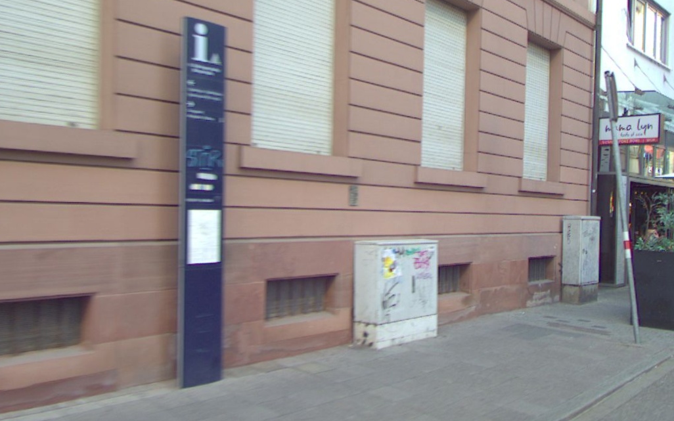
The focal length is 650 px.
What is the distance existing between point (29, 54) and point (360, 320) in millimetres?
3990

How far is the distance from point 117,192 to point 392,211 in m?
3.47

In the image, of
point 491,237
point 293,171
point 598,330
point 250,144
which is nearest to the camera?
point 250,144

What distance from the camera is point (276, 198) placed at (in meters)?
6.14

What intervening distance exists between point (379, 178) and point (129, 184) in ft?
10.2

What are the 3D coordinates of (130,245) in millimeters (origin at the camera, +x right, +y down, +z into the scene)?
(-1582, 261, 4946)

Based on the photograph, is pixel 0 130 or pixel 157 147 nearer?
pixel 0 130

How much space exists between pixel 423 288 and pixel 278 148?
2.40m

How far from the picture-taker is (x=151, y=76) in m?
5.11

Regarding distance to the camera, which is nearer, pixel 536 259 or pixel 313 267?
pixel 313 267

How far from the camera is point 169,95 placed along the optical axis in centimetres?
526

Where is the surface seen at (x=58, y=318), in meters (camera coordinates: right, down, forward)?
(-2.06, 0.78, 4.76)

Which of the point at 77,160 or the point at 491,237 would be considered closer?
the point at 77,160

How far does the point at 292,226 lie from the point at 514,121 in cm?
471

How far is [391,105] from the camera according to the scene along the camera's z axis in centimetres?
742

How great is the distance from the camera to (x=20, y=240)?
440 centimetres

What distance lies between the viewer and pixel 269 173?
6.09 meters

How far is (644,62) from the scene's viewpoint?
1400 centimetres

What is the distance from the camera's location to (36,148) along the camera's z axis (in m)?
4.43

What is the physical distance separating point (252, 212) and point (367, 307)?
1727 millimetres

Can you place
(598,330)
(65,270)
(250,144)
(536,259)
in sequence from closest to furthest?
(65,270)
(250,144)
(598,330)
(536,259)

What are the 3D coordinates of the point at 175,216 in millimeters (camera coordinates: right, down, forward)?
(-1329, 49, 5301)

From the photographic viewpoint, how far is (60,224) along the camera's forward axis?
4586 mm
